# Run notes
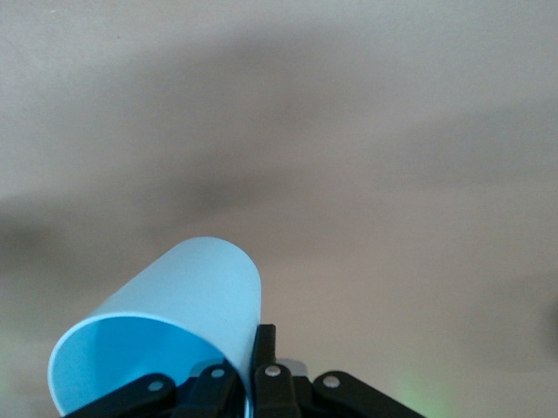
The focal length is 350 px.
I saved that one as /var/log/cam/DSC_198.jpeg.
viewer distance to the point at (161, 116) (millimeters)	337
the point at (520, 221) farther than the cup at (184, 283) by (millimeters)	222
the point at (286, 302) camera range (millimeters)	441
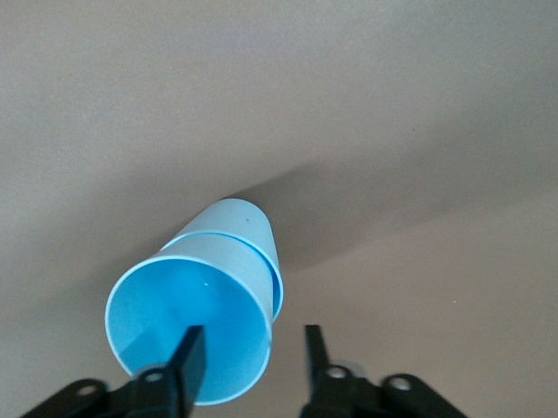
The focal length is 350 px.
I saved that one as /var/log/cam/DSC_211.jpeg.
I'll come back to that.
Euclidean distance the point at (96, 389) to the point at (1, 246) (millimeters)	230
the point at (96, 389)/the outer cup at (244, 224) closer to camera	point at (96, 389)
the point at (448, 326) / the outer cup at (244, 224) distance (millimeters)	196
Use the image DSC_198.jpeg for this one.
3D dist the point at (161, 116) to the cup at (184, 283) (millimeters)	245
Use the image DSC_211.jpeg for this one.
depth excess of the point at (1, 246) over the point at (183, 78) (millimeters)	48
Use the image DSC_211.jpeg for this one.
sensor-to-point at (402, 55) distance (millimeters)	214
